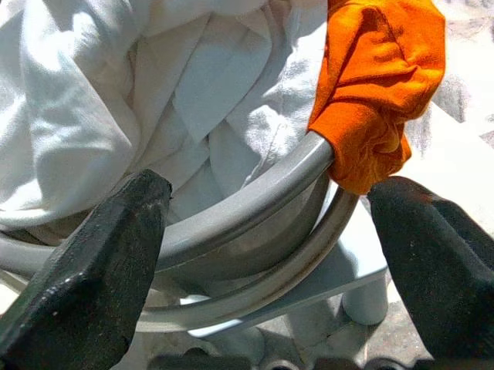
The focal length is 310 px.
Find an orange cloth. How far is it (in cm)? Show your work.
Position in the image: (378, 92)
Edges: (318, 84), (429, 103)
Apparent size = sqrt((429 - 318)^2 + (103 - 84)^2) = 113 px
Physical size ≈ 5.1 cm
Depth = focal length * physical size / apparent size = 310 * 5.1 / 113 = 14.0 cm
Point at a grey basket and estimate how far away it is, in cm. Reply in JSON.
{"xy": [255, 196], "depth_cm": 12.7}
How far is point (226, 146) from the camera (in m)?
0.174
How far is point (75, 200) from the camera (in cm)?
15.2
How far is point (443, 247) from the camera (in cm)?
6.7
